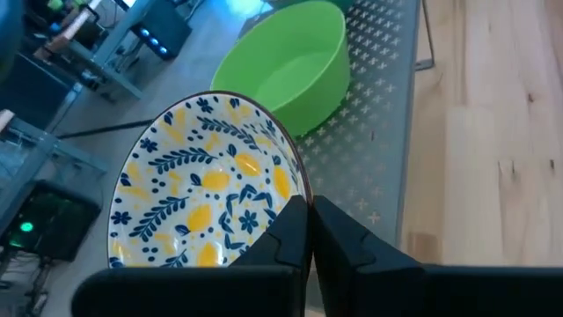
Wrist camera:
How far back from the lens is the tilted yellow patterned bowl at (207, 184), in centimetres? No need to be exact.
15
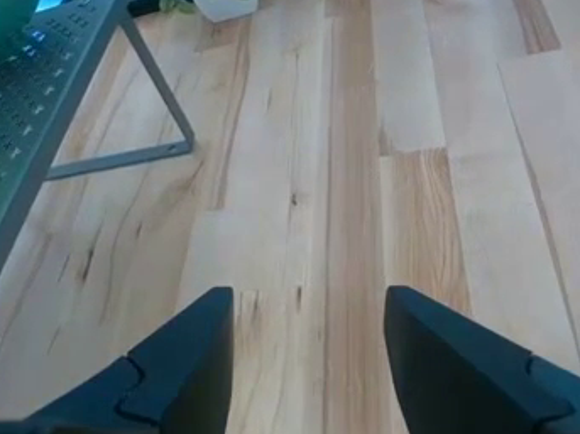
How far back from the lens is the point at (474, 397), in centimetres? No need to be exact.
7
